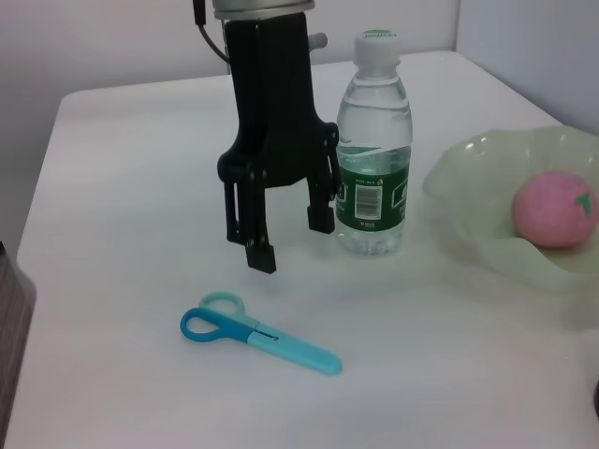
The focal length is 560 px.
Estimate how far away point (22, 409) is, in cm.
36.5
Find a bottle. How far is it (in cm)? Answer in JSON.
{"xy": [373, 151], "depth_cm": 42.5}
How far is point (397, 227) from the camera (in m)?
0.469
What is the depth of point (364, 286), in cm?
45.2
